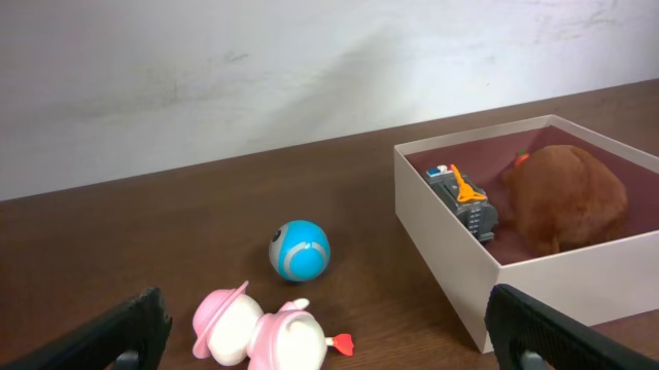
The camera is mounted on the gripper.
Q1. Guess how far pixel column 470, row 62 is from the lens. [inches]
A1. approx. 24.1 in

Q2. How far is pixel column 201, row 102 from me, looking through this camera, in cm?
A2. approx. 57.1 cm

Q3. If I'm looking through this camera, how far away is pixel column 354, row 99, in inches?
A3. approx. 24.1 in

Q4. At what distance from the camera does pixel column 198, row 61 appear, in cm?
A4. approx. 53.8 cm

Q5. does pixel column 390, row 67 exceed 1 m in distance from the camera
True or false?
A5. false

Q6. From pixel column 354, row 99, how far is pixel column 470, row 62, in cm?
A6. approx. 22.4 cm

